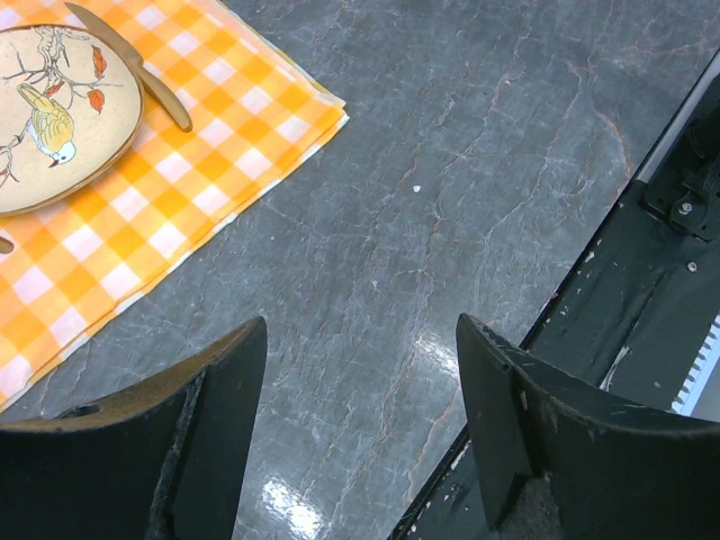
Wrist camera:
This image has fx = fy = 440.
- distance the point at (236,39) and the point at (59,56)
A) 239 mm
B) 119 mm
C) 84 mm
D) 168 mm
- D
- Does the camera see the point at (59,56) at a greater distance than the point at (588,522)?
A) Yes
B) No
- A
- Which is the more faraway one, the point at (377,68) or the point at (437,458)?
A) the point at (437,458)
B) the point at (377,68)
- B
- Is the point at (582,443) in excess of 30 mm from the lens?
A) No
B) Yes
- B
- Can you tell how far the point at (236,39) is from the camera?
A) 444 mm
B) 289 mm
C) 684 mm
- A
- distance from camera to the point at (392,379)?
A) 852 mm
B) 345 mm
C) 542 mm
- B
- how far the point at (392,379) from the point at (437,458)
A) 66 mm
B) 140 mm
C) 298 mm
D) 31 mm
- A
